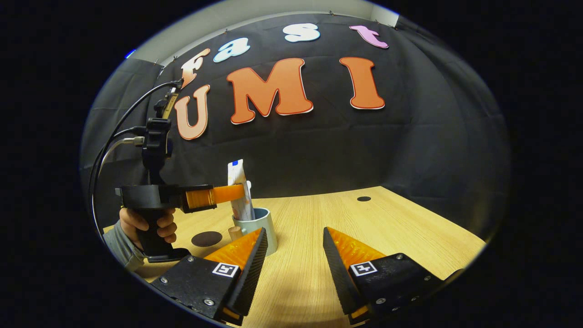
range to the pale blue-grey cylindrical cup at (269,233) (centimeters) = 23.4
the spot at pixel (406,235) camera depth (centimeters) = 19.5
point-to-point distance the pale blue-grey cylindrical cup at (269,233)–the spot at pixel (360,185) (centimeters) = 48.2
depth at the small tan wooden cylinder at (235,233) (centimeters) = 17.7
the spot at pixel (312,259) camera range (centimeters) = 19.7
